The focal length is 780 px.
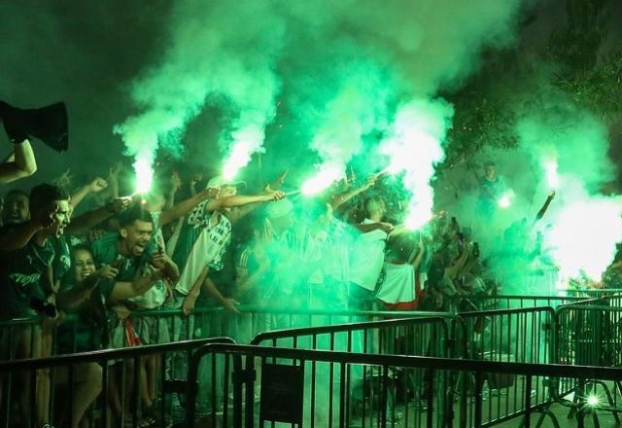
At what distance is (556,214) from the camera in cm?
1920

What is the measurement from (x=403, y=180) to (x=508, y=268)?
4.40 m

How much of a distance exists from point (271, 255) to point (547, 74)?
32.0ft

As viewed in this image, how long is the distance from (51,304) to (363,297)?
446cm

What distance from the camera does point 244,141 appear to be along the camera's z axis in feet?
29.8

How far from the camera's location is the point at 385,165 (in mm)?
11570

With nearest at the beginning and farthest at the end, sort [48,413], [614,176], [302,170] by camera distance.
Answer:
[48,413] → [302,170] → [614,176]

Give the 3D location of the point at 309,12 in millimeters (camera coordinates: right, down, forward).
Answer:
(-19, -2626, 10211)

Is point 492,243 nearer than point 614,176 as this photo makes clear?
Yes

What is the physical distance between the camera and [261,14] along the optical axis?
952 centimetres

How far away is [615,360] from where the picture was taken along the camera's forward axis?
33.8ft

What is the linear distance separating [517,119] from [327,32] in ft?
21.5

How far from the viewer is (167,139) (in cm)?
848

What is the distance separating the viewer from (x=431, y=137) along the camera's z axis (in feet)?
41.0

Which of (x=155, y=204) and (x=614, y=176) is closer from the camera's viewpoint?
(x=155, y=204)

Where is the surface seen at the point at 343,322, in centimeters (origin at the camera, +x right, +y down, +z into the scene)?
(36, 121, 872)

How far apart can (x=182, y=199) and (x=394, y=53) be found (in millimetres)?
4854

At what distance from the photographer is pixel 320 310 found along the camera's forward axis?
8.08m

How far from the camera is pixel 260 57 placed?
9.52 metres

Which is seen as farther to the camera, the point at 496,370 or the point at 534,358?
the point at 534,358

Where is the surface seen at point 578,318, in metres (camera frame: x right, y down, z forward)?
(3.24, 1.26, 9.48)

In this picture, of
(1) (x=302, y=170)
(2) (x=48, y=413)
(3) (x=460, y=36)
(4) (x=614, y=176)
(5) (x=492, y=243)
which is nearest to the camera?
(2) (x=48, y=413)

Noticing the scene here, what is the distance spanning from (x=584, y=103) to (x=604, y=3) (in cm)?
215
